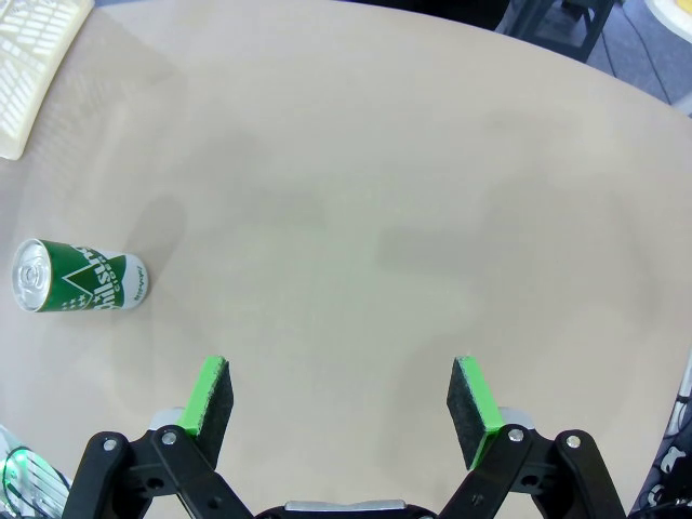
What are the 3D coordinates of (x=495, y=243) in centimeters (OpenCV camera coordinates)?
(12.2, -2.0, 30.9)

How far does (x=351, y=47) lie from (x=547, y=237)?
0.818ft

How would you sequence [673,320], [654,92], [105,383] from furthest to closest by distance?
1. [654,92]
2. [105,383]
3. [673,320]

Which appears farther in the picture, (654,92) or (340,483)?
(654,92)

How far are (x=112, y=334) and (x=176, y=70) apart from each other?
0.923 feet

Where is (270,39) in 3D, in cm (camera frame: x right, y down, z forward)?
(-7.8, -22.9, 34.0)

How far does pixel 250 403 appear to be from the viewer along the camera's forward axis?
0.321 meters

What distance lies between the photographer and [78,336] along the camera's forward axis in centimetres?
34.5

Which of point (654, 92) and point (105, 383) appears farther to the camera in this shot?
point (654, 92)

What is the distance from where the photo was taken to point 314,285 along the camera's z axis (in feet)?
1.055

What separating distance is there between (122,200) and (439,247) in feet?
1.014

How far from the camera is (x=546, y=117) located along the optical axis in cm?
30.9

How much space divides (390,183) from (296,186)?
8.0 centimetres

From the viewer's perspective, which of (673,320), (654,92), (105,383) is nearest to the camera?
(673,320)

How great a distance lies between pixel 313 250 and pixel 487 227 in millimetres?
146

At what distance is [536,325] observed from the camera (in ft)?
0.987

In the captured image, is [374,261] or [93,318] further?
[93,318]

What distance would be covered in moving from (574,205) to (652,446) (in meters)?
0.259

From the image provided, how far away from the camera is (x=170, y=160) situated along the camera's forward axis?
343mm

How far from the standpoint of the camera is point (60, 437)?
1.126 feet

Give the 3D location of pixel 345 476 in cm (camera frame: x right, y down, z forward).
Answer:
(-0.3, 18.2, 30.9)

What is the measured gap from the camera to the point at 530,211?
12.07 inches

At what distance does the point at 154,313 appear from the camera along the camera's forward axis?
336 millimetres
